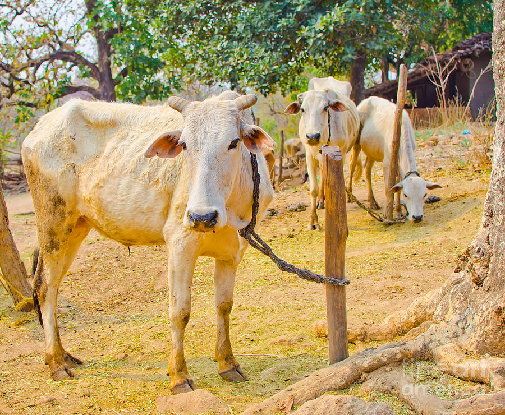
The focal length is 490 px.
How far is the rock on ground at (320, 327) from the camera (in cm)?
424.2
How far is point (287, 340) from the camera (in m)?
4.230
